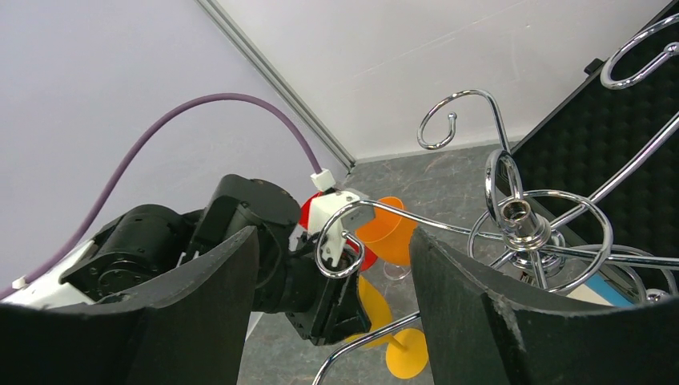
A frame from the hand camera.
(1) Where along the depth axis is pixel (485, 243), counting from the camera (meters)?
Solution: about 0.556 meters
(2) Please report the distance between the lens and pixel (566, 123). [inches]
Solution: about 15.1 inches
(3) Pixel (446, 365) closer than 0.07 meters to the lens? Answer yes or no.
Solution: no
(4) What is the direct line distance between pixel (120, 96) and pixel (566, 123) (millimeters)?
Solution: about 802 millimeters
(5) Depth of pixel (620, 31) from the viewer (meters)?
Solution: about 0.473 meters
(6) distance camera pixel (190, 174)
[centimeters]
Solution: about 81.3 centimeters
